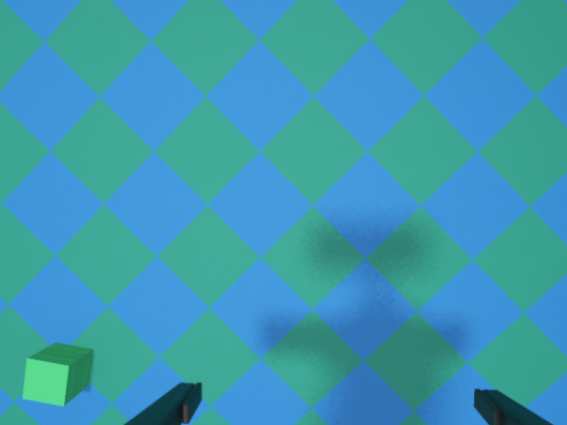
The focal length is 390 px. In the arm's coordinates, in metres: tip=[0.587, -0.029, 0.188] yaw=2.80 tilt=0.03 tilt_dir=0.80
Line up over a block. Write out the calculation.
Block: pixel (57, 374)
Where the gripper would land: (326, 295)
Gap right in the picture ≈ -0.174 m
Gap up in the picture ≈ -0.048 m
Picture right, in the arm's axes = (cos(yaw), sin(yaw)) = (cos(2.80), sin(2.80)) = (-0.942, 0.335)
Picture up, in the arm's axes = (-sin(yaw), cos(yaw)) = (-0.335, -0.942)
Move = gap right × picture right + gap up × picture up = -0.174 × (-0.942, 0.335) + (-0.048) × (-0.335, -0.942) = (0.180, -0.013) m
New position = tip + move = (0.587, -0.029) + (0.180, -0.013) = (0.767, -0.042) m
Length of the move = √(0.180² + (-0.013)²) = 0.180 m
Lined up to begin with (within 0.02 m)? 0.180 ≥ 0.02, so no
